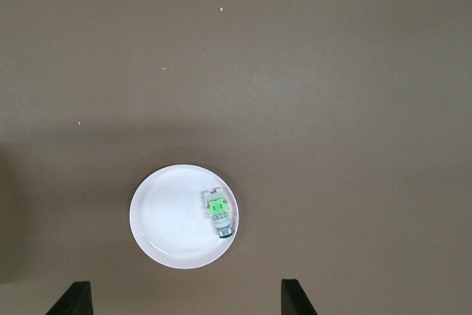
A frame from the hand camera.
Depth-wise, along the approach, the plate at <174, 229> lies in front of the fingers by 39.1 cm.
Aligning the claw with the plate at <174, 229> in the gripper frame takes 4.4 cm to the left and 9.2 cm down.
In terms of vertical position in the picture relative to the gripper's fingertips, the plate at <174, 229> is further up.
